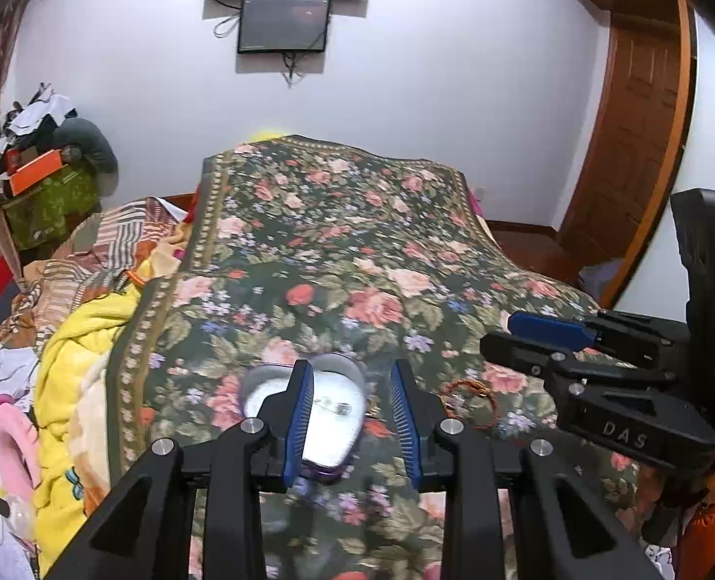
distance the spot at (x=328, y=173) to the spot at (x=290, y=284) (cm):
50.4
depth at the spot at (x=233, y=169) (cm):
59.1
depth at the spot at (x=328, y=173) (cm):
72.8
extra depth of the spot at (x=505, y=227) over the spot at (x=290, y=284) (cm):
163.7
depth reading for the spot at (x=503, y=216) (cm):
188.9
